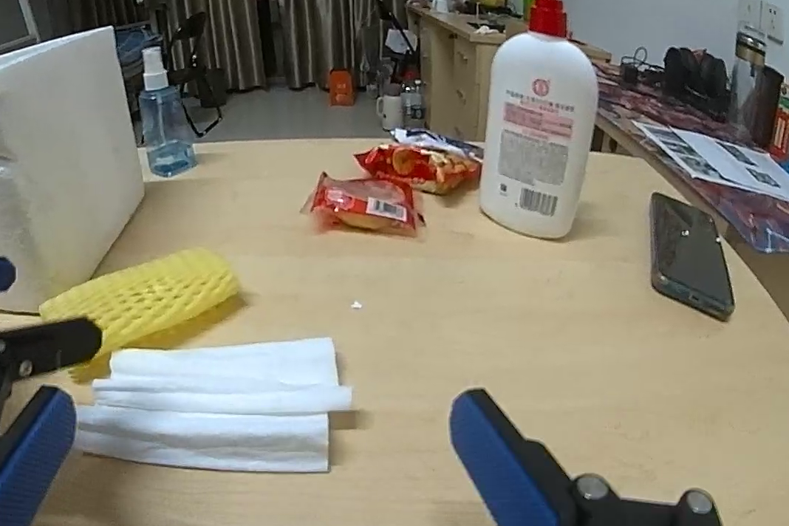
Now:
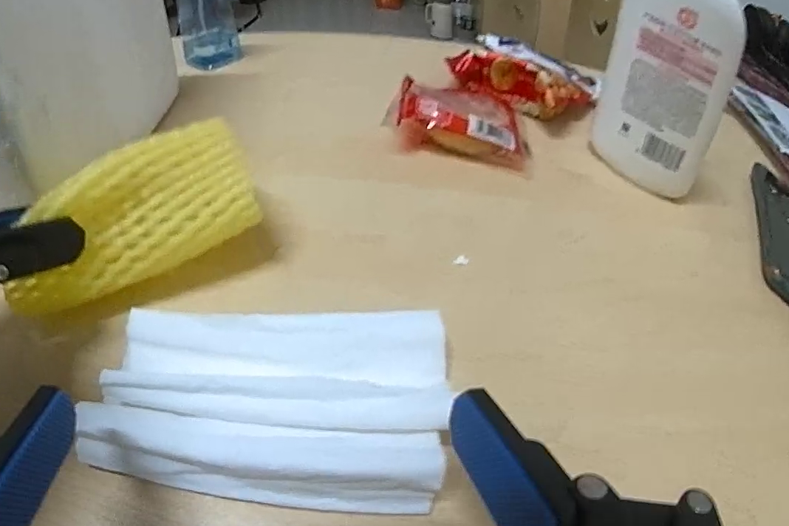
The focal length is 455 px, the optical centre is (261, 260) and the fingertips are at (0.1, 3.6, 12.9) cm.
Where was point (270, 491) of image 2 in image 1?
[214, 458]
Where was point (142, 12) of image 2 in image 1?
[117, 131]
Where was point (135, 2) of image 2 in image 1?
[112, 123]
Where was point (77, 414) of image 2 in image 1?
[76, 413]
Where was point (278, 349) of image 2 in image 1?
[218, 367]
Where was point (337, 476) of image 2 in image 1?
[259, 439]
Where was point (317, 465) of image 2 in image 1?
[242, 431]
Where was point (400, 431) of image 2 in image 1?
[301, 414]
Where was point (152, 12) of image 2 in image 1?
[124, 129]
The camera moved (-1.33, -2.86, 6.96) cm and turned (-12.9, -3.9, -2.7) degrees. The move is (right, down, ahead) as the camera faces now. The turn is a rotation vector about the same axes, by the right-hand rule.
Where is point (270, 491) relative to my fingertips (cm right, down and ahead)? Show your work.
In image 1: (214, 458)
Lens distortion: large, but it has little effect on this depth
Without the rotation = (214, 458) rotated by (12.9, 3.9, 2.7) degrees = (241, 343)
Parallax in y = 343 − 491 = -148 px
Pixels from centre = 343 − 260 = 83 px
Depth = (focal length × move down − pixels from centre × move ahead) / parallax = (455 × (-2.86) − 83 × 6.96) / (-148) = (-1301.3 − 577.68) / (-148) = -1878.98 / (-148) = 12.7 cm
Right of the camera ≈ 0.3 cm
Down from the camera ≈ 7.1 cm
Offset = (right, down, depth) − fingertips = (0.3, 7.1, 12.7) − (0.1, 3.6, 12.9) = (0.2, 3.5, -0.2) cm
Would closing now pinch that exact spot? no
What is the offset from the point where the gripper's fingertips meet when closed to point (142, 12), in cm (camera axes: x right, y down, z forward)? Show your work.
In image 1: (117, 131)
Lens distortion: too large to triangulate
Estimated depth ≈ 24.2 cm
Right of the camera ≈ -7.3 cm
Down from the camera ≈ -15.2 cm
Offset = (right, down, depth) − fingertips = (-7.3, -15.2, 24.2) − (0.1, 3.6, 12.9) = (-7.4, -18.8, 11.3) cm
Would closing now pinch that exact spot? no
